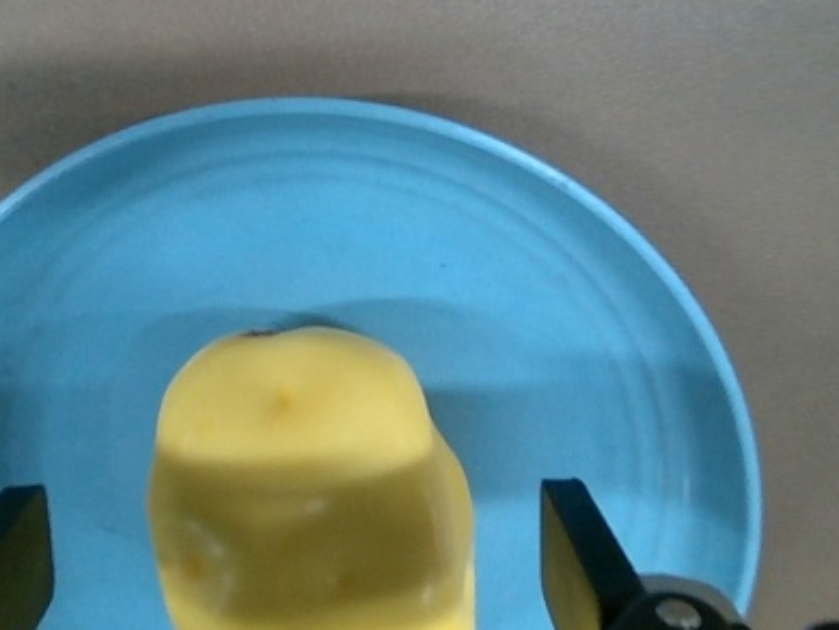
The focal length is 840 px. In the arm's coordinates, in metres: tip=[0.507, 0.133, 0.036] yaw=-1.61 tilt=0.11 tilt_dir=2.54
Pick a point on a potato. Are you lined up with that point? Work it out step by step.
Potato: pixel (309, 512)
Going straight down, the gripper lands at: (297, 508)
Offset right in the picture: about 0.005 m
Offset up in the picture: about 0.012 m
Picture right, in the arm's axes = (cos(yaw), sin(yaw)) = (cos(-1.61), sin(-1.61)) = (-0.039, -0.999)
Picture up, in the arm's axes = (-sin(yaw), cos(yaw)) = (0.999, -0.039)
Move = offset right * picture right + offset up * picture up = 0.005 * (-0.039, -0.999) + 0.012 * (0.999, -0.039) = (0.012, -0.005) m
Goal = tip + move = (0.507, 0.133) + (0.012, -0.005) = (0.519, 0.128) m
Length of the move = sqrt(0.012^2 + (-0.005)^2) = 0.013 m
Lined up (within 0.02 m)? 0.013 < 0.02, so yes
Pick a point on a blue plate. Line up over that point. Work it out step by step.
Blue plate: pixel (65, 268)
Going straight down, the gripper lands at: (297, 508)
Offset right in the picture: about -0.052 m
Offset up in the picture: about 0.041 m
Picture right, in the arm's axes = (cos(yaw), sin(yaw)) = (cos(-1.61), sin(-1.61)) = (-0.039, -0.999)
Picture up, in the arm's axes = (-sin(yaw), cos(yaw)) = (0.999, -0.039)
Move = offset right * picture right + offset up * picture up = -0.052 * (-0.039, -0.999) + 0.041 * (0.999, -0.039) = (0.043, 0.050) m
Goal = tip + move = (0.507, 0.133) + (0.043, 0.050) = (0.550, 0.183) m
Length of the move = sqrt(0.043^2 + 0.050^2) = 0.066 m
Lined up already (within 0.02 m)? 0.066 >= 0.02, so no
